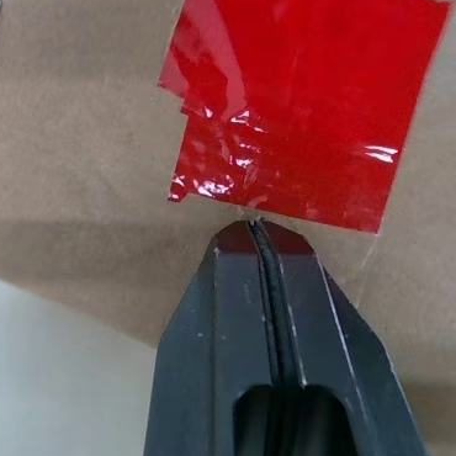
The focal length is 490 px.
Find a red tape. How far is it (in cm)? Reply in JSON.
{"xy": [298, 126], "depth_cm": 9.8}
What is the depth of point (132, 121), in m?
0.104
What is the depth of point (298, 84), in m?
0.097
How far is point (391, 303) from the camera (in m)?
0.100
